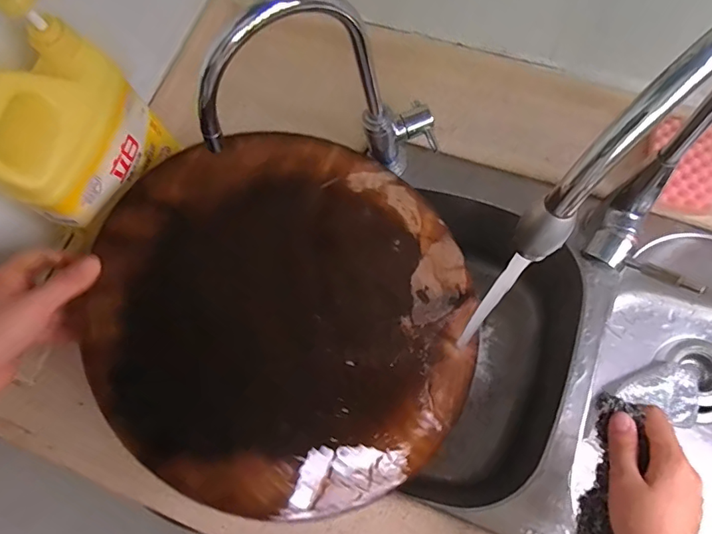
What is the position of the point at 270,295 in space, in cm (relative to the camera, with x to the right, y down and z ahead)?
(-8.1, 2.8, 47.7)

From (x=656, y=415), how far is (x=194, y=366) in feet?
1.249

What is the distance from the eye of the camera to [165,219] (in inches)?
17.19

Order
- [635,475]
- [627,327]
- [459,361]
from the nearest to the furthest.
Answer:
[635,475]
[459,361]
[627,327]

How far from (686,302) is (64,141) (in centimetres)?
75.1

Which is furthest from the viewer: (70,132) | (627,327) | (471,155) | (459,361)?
(627,327)

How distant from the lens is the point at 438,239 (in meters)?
0.553

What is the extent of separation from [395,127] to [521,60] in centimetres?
17.3

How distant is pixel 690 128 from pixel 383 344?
0.319 m

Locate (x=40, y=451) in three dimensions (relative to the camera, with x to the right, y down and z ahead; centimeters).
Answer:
(-32.8, 19.3, 52.5)

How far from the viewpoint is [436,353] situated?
19.73 inches

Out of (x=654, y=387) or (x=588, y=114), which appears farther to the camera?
(x=654, y=387)

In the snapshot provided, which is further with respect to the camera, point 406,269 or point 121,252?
point 406,269

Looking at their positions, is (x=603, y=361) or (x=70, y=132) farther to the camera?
(x=603, y=361)

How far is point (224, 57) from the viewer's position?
1.169 feet

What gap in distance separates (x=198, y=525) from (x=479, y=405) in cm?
36.5

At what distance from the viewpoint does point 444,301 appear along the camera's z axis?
1.722 feet

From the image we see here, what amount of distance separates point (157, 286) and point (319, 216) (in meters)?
0.166

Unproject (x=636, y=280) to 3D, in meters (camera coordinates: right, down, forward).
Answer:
(0.398, 0.019, 0.673)

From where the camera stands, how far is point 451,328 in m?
0.515

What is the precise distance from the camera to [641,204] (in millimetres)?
458

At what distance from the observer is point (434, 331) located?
20.04 inches

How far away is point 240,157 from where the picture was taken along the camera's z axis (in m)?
0.490
